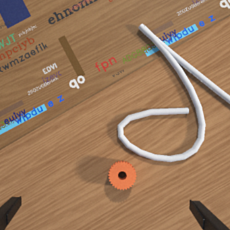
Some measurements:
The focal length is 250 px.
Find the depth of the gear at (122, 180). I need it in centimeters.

~21.1 cm.

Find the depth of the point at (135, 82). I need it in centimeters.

~23.3 cm.

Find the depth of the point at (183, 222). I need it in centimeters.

~22.0 cm.

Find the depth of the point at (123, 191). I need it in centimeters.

~22.3 cm.

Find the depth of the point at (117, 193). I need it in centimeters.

~22.3 cm.

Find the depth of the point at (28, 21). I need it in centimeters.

~24.2 cm.

